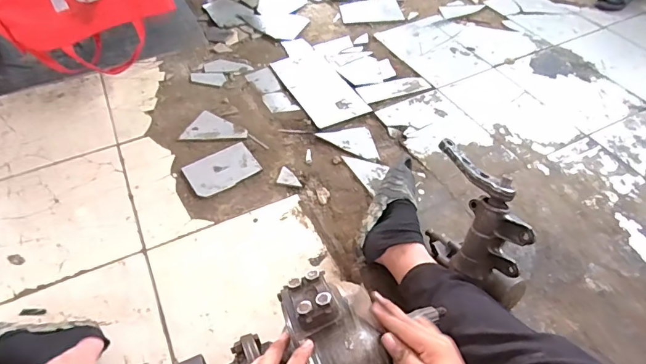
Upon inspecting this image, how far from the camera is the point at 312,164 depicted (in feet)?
3.912

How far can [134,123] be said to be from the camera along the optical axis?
4.107 feet

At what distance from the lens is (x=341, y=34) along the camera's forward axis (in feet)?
5.076

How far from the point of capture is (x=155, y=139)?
121.9cm

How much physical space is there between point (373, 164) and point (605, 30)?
105.7cm

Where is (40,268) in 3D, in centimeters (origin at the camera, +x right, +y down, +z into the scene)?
(-63.7, 19.4, 97.1)

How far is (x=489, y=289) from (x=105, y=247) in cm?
85.5

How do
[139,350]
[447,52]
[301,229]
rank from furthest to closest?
[447,52] > [301,229] > [139,350]

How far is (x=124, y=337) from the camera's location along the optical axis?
0.879 m

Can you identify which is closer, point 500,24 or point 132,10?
point 132,10

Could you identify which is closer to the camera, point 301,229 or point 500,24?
point 301,229

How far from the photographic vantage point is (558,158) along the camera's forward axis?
3.928 ft

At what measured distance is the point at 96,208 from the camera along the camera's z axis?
3.529ft

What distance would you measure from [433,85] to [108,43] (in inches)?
42.08

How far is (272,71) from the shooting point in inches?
56.29

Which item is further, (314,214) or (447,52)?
(447,52)

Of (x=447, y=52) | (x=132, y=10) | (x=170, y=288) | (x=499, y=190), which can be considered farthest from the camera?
(x=447, y=52)

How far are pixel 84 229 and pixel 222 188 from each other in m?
0.339

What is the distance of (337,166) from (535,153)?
56.1cm

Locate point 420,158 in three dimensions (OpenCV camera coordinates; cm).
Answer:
(27.1, -6.6, 119.8)

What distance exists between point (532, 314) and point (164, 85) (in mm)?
1196

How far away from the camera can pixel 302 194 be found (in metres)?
1.127

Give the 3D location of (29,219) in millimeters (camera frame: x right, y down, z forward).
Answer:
(-713, 91, 1046)
